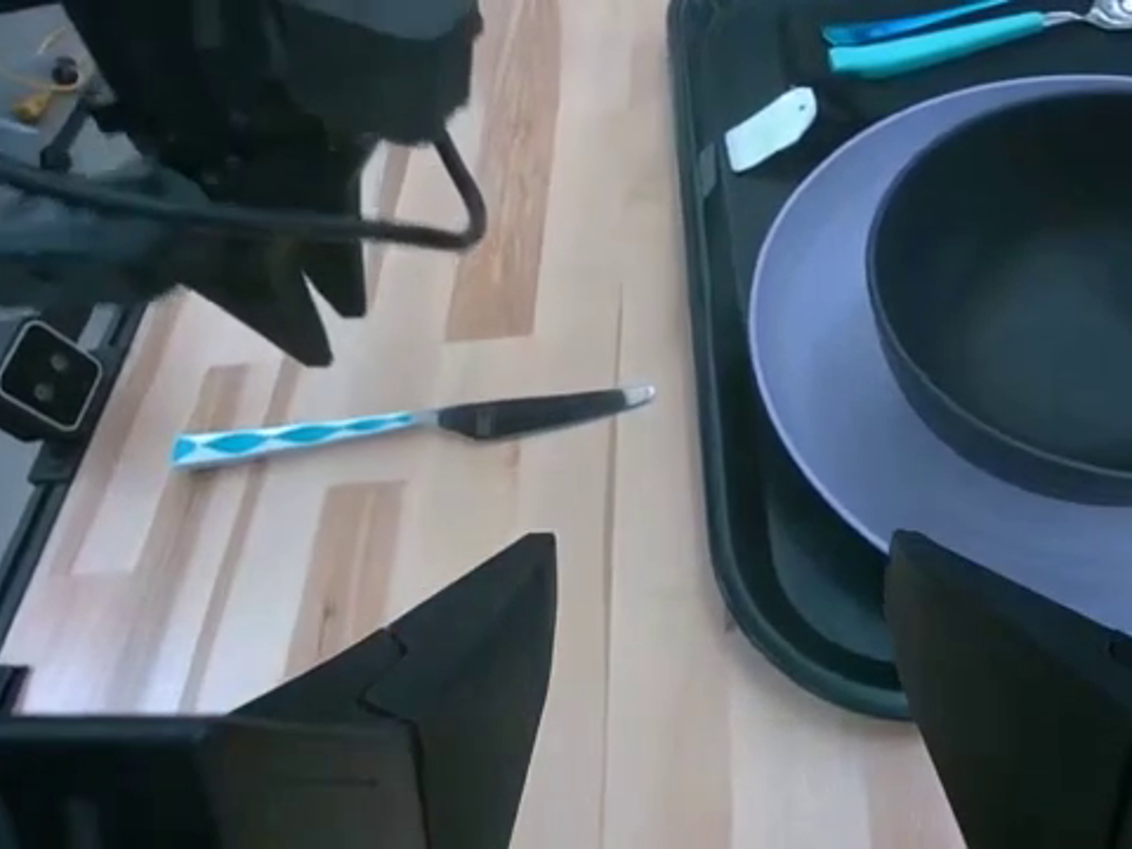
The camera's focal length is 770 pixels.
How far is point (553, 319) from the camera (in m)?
0.37
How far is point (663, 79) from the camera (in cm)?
45.1
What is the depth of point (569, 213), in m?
0.41
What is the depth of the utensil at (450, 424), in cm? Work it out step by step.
Real size ≈ 22.1 cm
Endpoints: (174, 452), (639, 406)
Size in pixels = √((639 − 174)² + (452 − 406)²) = 467 px
Depth = focal length × real size / size in pixels = 770 × 22.1 / 467 = 36.4 cm
